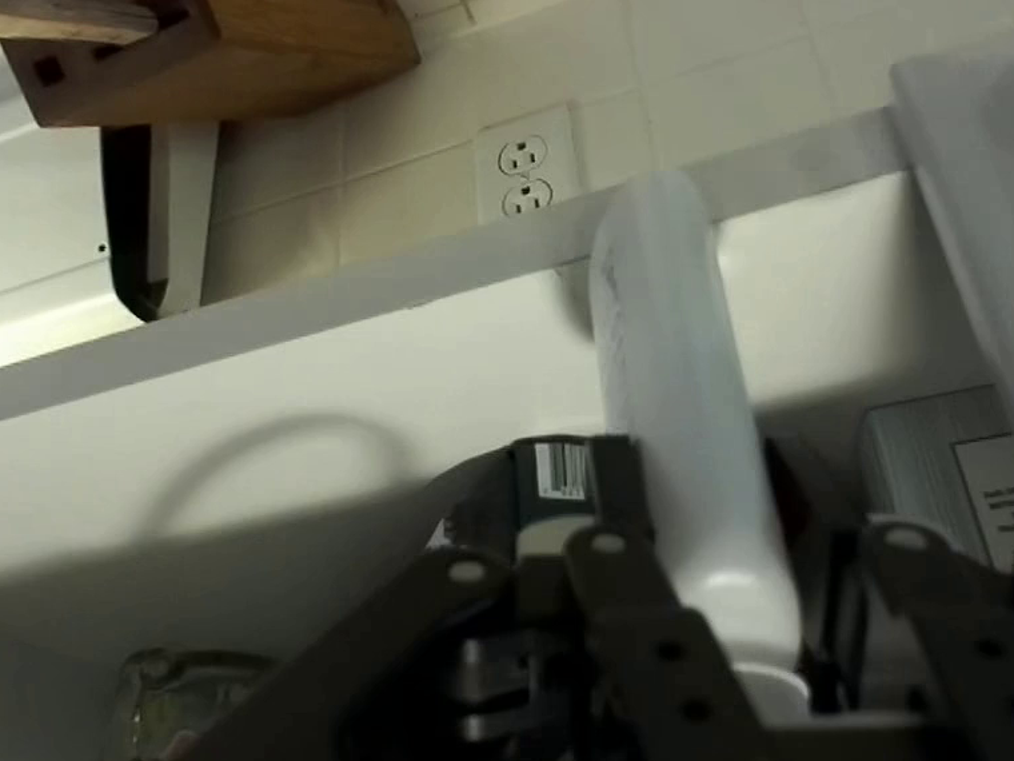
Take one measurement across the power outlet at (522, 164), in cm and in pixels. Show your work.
True span ≈ 6.9 cm
Opposite edges: (477, 175), (577, 151)
Span in pixels = √((577 − 477)² + (175 − 151)²) = 103 px
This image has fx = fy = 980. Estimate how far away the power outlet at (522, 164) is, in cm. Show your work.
Depth = focal length × true span / span in pixels = 980 × 6.9 / 103 = 65.7 cm
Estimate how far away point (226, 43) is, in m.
0.467
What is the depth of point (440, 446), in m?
0.298
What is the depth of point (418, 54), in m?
0.738
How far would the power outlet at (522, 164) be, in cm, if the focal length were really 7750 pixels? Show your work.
Depth = focal length × true span / span in pixels = 7750 × 6.9 / 103 = 519.2 cm
